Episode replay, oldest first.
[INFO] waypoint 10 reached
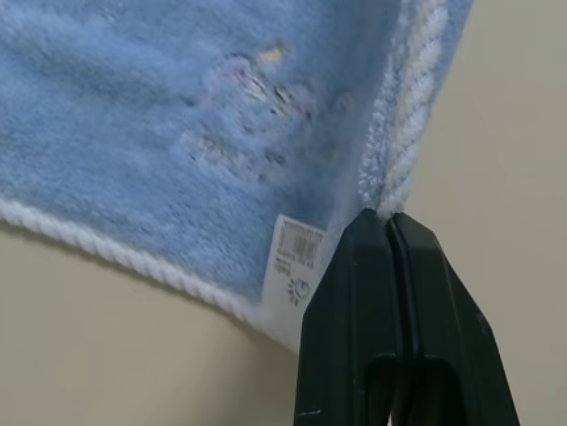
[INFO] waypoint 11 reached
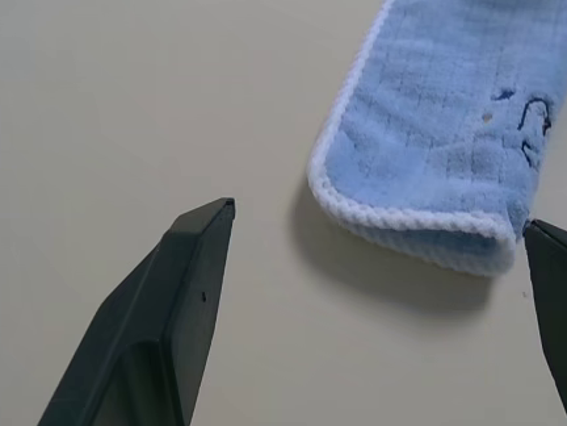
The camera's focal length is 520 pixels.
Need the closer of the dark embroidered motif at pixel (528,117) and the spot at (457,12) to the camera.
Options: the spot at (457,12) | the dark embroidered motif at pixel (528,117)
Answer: the dark embroidered motif at pixel (528,117)
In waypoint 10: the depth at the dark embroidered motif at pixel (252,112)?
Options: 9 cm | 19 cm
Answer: 19 cm
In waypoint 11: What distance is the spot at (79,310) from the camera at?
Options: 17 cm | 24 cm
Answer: 24 cm
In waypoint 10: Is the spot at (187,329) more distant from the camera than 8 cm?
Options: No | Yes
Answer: Yes
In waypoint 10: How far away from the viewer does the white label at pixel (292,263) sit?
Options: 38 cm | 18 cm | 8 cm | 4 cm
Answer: 18 cm
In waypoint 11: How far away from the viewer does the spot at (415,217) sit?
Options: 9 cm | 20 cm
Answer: 20 cm
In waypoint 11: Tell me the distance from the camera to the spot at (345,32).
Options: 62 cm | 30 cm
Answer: 30 cm
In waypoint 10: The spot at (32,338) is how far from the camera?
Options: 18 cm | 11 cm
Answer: 18 cm
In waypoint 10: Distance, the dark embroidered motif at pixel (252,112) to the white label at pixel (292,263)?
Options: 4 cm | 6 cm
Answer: 6 cm
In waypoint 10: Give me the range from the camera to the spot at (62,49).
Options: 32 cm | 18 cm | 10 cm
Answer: 18 cm
